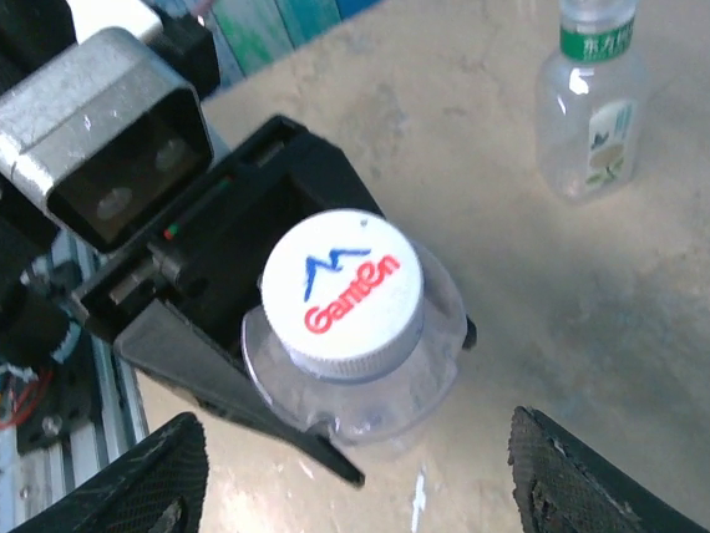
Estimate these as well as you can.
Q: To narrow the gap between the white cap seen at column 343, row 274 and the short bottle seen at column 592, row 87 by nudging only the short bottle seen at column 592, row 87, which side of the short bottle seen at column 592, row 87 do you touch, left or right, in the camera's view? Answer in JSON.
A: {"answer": "right"}
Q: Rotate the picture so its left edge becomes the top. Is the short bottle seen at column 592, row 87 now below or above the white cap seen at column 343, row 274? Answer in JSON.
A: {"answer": "below"}
